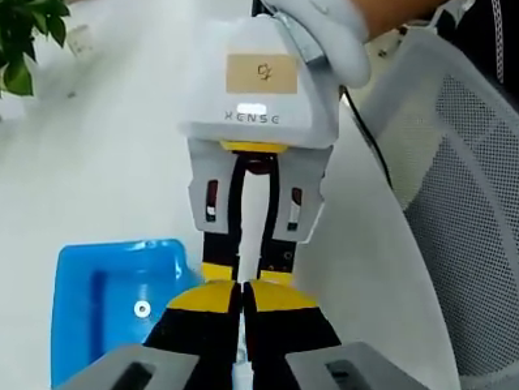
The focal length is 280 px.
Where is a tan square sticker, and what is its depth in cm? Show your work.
Pixel: (251, 73)
Edges: (227, 73), (296, 73)
Span in pixels = 296 - 227 = 69 px
Physical span: about 2.4 cm
Distance = focal length * physical span / span in pixels = 280 * 2.4 / 69 = 9.7 cm
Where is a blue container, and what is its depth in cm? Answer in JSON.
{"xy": [114, 288], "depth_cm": 22.6}
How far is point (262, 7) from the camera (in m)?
0.122
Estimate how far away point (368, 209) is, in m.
0.271
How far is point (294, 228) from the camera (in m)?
0.166
